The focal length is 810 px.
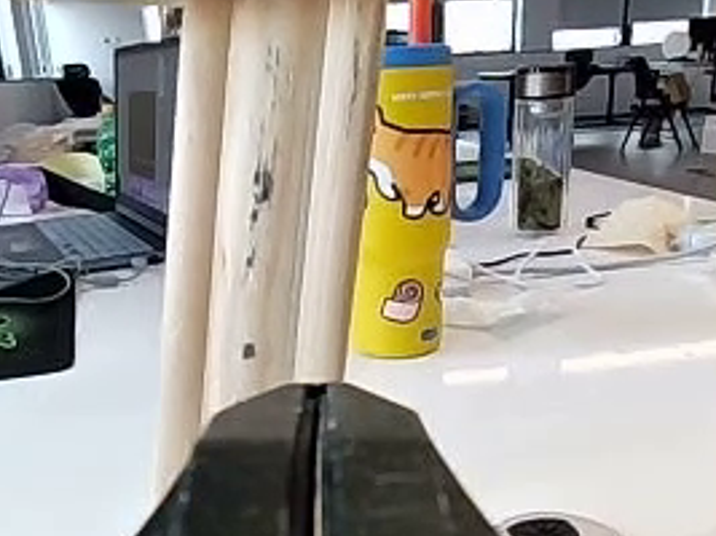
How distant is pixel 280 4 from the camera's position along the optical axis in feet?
0.480

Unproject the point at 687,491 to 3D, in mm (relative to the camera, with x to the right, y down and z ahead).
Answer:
(152, 104, 377)

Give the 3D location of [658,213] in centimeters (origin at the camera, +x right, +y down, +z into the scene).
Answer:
(32.3, -5.6, 91.1)

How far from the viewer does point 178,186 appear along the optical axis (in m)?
0.158

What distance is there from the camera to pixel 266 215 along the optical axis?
151 mm

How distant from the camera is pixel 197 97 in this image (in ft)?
0.503

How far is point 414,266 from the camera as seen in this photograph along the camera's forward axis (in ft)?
1.850

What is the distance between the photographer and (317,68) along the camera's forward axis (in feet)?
0.485

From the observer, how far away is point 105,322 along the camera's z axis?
2.281 ft

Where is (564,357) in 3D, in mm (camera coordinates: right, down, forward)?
(139, 62, 555)

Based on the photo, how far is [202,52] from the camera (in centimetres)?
15.2

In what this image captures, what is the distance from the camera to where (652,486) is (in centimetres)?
38.1

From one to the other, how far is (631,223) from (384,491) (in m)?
0.886
